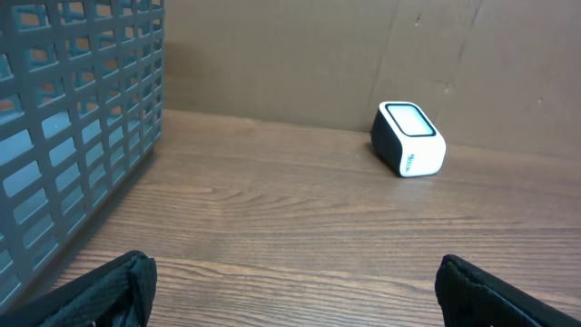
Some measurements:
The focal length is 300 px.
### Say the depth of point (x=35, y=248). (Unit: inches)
It's about 8.4 in away.

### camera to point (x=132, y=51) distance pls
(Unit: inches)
Point (x=132, y=51) sits about 12.1 in away.

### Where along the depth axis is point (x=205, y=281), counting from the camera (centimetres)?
About 27.6 cm from the camera.

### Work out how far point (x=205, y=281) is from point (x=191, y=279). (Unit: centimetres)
Approximately 1.4 cm.

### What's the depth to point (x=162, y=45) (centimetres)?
Roughly 35.8 cm.

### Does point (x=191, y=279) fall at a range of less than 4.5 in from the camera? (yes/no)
No

